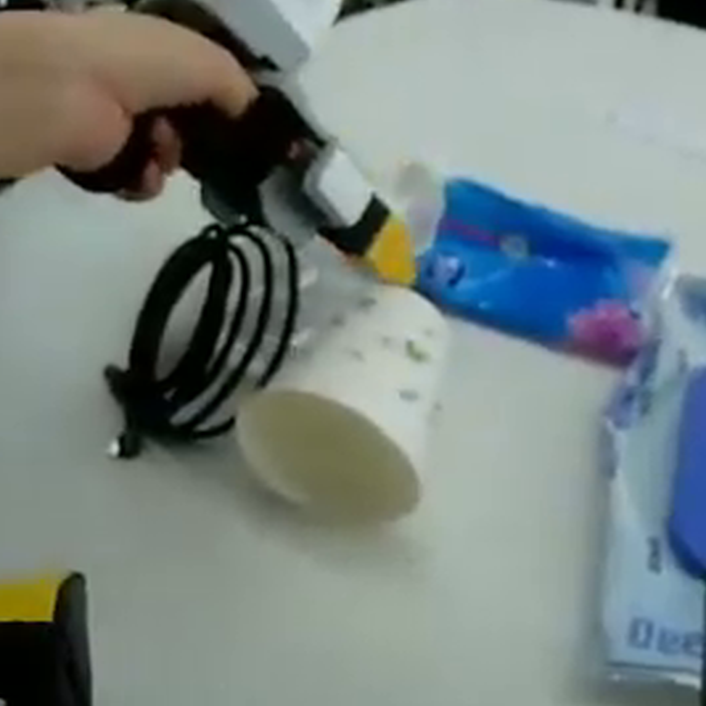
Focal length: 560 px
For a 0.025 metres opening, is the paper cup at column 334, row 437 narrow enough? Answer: nope
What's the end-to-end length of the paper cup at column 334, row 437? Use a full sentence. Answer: The object referred to as the paper cup at column 334, row 437 is roughly 0.083 metres long.
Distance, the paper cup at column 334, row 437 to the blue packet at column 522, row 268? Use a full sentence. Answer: A straight line from the paper cup at column 334, row 437 to the blue packet at column 522, row 268 would be 0.156 metres long.
